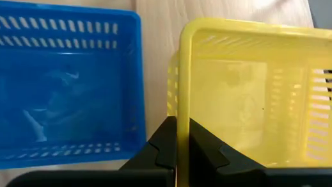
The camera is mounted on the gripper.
From this vantage point, how far off is the light wooden tabletop seen at <151, 4>, in cm? No need to be exact. Write numbers in words. Twenty-two centimetres.
Measure the straight-line distance from the light wooden tabletop seen at <151, 4> to the surface at <59, 134>. Measure in cm. No need to be exact. Write numbers in words. Sixteen centimetres.
Can you tell if the surface at <216, 9> is closer to the camera than the surface at <89, 143>? (Y/N) N.
Pick the nearer of the surface at <230, 0> and the surface at <128, 38>. The surface at <128, 38>.
Compute the norm of the vector from the surface at <230, 0> to the surface at <89, 143>. Measure in cm. No need to be exact. Write numbers in words. Twenty-two centimetres.
